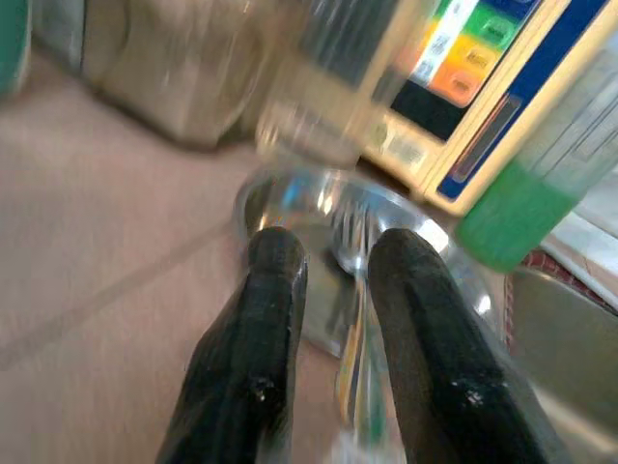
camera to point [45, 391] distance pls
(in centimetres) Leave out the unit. 12.7
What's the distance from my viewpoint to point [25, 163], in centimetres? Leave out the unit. 19.9
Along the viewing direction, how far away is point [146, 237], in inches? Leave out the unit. 7.7
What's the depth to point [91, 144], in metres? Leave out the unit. 0.232
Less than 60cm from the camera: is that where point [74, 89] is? Yes
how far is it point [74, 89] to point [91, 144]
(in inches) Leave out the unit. 2.7
